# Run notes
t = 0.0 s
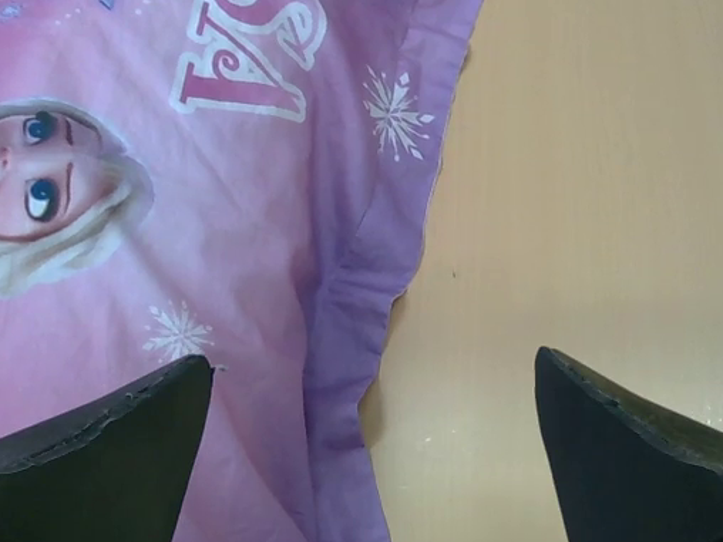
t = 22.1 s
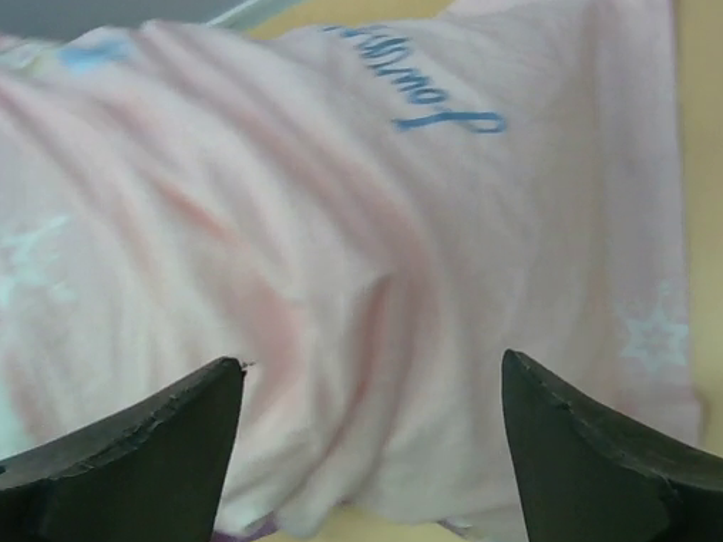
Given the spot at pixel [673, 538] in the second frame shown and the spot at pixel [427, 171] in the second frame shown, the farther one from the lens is the spot at pixel [427, 171] in the second frame shown.
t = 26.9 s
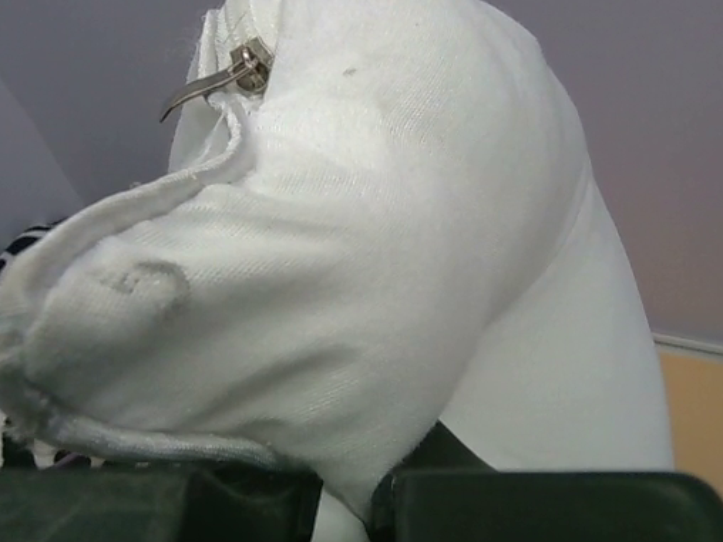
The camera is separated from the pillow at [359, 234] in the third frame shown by 83 mm.
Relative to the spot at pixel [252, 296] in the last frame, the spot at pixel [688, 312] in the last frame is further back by 634 mm.
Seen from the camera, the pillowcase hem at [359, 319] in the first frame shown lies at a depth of 364 mm.
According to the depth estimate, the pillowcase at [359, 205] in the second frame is 237 mm from the camera.
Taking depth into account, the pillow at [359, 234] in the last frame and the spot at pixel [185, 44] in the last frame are 638 mm apart.
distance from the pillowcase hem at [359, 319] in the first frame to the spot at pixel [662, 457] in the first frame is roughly 290 mm
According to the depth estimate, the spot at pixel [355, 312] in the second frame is 225 mm from the camera.
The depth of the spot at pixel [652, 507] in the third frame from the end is 80 mm.
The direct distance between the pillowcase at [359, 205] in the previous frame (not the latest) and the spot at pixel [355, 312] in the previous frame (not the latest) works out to 45 mm.
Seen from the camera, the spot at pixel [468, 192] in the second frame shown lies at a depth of 255 mm.
